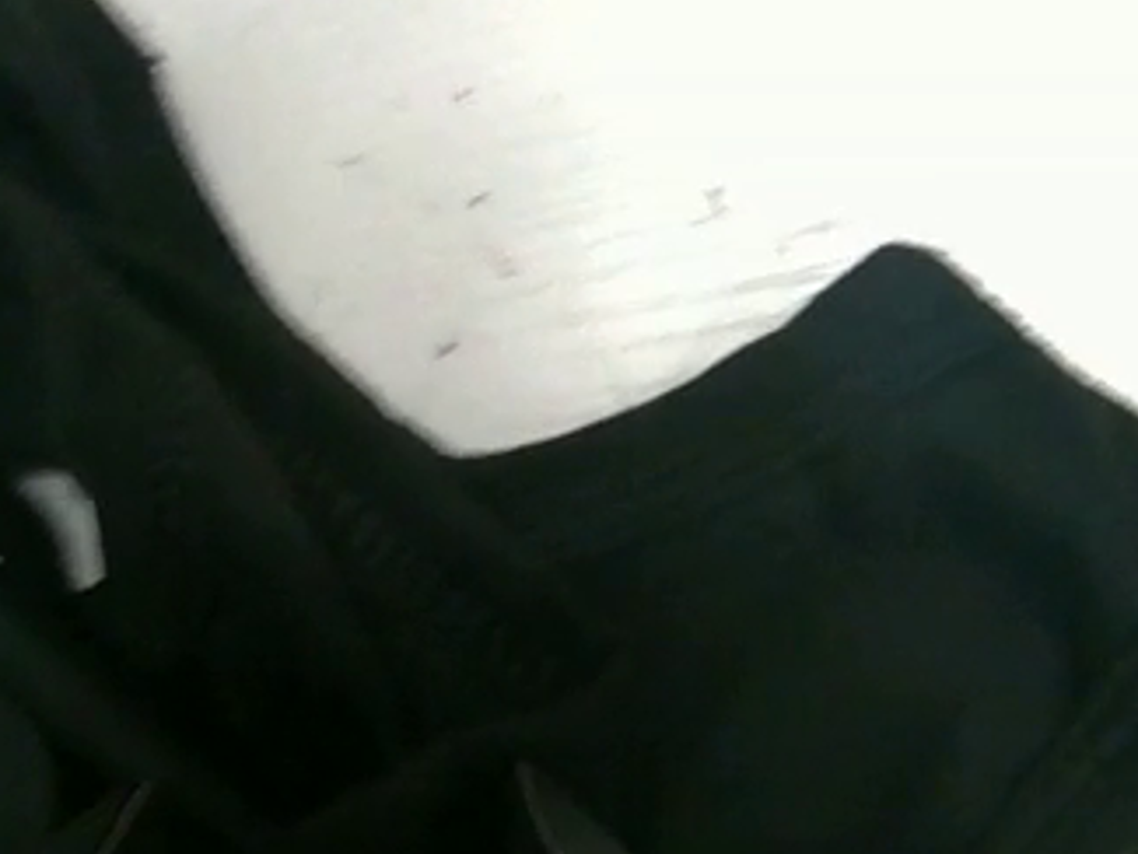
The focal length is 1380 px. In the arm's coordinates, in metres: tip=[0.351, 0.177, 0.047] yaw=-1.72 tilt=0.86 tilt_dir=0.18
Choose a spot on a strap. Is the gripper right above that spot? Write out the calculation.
Strap: pixel (1080, 719)
Spot straight below the gripper: (374, 783)
Gap right in the picture: about 0.074 m
Gap up in the picture: about 0.009 m
Picture right, in the arm's axes = (cos(yaw), sin(yaw)) = (cos(-1.72), sin(-1.72)) = (-0.149, -0.989)
Picture up, in the arm's axes = (-sin(yaw), cos(yaw)) = (0.989, -0.149)
Move = gap right * picture right + gap up * picture up = 0.074 * (-0.149, -0.989) + 0.009 * (0.989, -0.149) = (-0.002, -0.075) m
Goal = tip + move = (0.351, 0.177) + (-0.002, -0.075) = (0.349, 0.102) m
Length of the move = sqrt((-0.002)^2 + (-0.075)^2) = 0.075 m
Lined up (within 0.02 m)? 0.075 >= 0.02, so no
